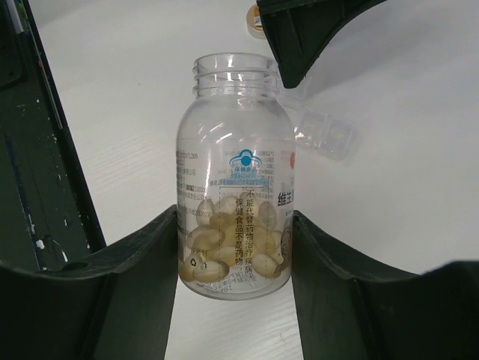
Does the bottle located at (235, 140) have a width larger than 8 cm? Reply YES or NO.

NO

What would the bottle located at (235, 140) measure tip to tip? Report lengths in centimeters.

About 9 cm.

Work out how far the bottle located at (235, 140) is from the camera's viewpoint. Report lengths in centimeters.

Approximately 10 cm.

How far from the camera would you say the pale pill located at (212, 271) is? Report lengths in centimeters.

I'd say 11 cm.

